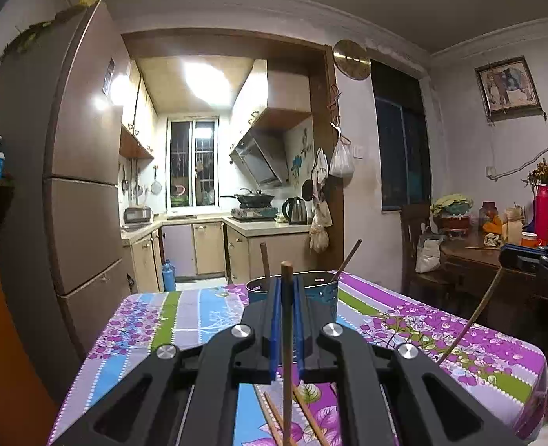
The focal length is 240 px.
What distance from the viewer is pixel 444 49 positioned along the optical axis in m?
1.499

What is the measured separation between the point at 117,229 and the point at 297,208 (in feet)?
4.255

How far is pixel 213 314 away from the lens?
0.555m

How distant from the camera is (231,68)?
2072mm

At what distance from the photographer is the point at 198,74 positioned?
208.9 centimetres

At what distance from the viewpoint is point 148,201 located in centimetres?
303.6

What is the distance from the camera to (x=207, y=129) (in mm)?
3367

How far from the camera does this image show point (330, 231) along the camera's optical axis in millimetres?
1609

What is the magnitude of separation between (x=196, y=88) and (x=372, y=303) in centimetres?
284.9

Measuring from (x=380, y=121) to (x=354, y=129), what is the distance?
376 mm

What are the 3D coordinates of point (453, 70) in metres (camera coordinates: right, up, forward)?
(1.757, 1.540, 1.525)

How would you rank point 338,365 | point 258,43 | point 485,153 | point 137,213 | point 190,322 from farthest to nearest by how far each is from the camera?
1. point 137,213
2. point 485,153
3. point 258,43
4. point 190,322
5. point 338,365

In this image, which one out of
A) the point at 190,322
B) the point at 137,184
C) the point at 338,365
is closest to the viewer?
the point at 338,365

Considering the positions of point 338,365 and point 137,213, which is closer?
point 338,365

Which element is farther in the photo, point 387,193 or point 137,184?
point 137,184

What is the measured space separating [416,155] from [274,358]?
2352mm

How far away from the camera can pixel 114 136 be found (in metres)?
0.898

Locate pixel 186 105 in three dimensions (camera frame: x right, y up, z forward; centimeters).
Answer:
(-122.2, 161.2, 290.8)

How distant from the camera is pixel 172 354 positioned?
6.6 cm

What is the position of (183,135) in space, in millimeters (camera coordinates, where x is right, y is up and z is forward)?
(-1357, 1290, 3247)

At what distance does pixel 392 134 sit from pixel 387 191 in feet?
1.632

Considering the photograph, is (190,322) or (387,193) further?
(387,193)

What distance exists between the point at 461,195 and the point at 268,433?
7.625ft
